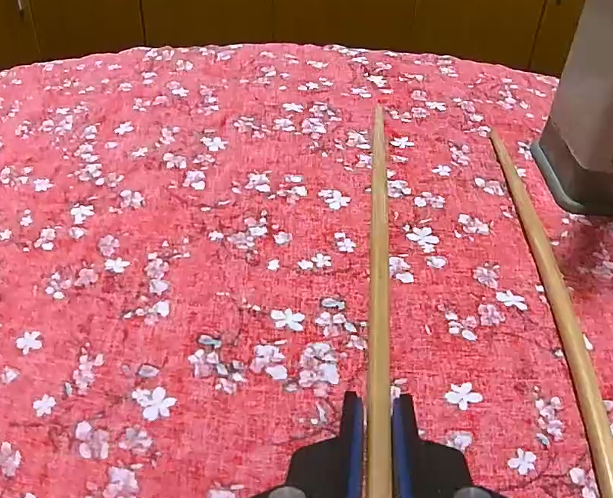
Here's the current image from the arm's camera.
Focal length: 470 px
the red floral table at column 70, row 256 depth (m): 0.17
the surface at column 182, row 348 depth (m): 0.14
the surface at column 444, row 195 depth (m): 0.19
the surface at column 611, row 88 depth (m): 0.15
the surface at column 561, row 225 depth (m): 0.18
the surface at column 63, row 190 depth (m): 0.20
